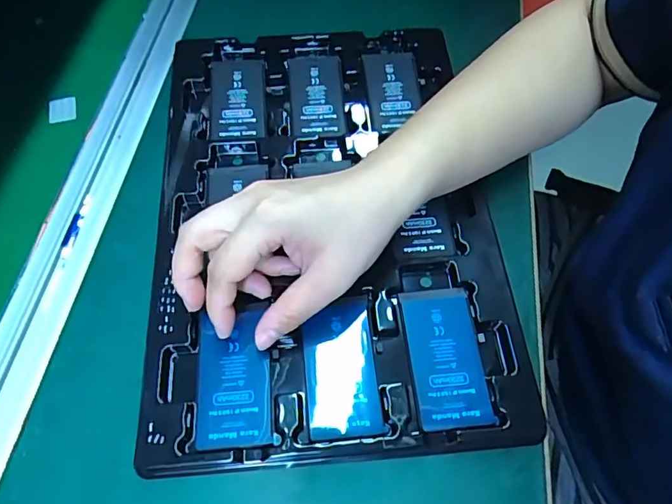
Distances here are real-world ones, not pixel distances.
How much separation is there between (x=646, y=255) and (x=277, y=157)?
240 mm

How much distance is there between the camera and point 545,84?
1.056ft

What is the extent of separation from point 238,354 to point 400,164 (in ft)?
0.490

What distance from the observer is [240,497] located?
263mm

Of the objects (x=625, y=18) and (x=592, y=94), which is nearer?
(x=625, y=18)

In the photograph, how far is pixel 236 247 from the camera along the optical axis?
24.9 cm

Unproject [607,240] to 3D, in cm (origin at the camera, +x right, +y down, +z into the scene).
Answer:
(16.4, -0.7, 29.0)

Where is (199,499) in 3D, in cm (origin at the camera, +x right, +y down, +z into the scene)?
(-7.5, 13.5, 26.2)

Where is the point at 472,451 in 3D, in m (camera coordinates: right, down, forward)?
(0.078, 0.114, 0.275)

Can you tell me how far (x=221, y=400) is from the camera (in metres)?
0.279

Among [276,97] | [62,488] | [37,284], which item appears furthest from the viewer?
[276,97]

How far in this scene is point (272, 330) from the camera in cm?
27.6

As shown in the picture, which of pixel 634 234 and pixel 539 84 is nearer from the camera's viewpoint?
pixel 634 234

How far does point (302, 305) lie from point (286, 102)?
0.617 feet

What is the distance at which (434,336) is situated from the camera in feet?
0.981

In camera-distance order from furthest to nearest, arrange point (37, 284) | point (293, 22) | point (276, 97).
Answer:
point (293, 22)
point (276, 97)
point (37, 284)

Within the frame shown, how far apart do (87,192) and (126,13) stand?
209 mm

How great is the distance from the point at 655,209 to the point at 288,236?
191 mm

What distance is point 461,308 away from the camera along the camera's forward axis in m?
0.305

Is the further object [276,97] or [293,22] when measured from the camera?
[293,22]

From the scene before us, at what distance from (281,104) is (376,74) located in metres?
0.083

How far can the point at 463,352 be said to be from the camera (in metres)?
0.294

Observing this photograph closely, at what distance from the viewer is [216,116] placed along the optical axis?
37.3 cm
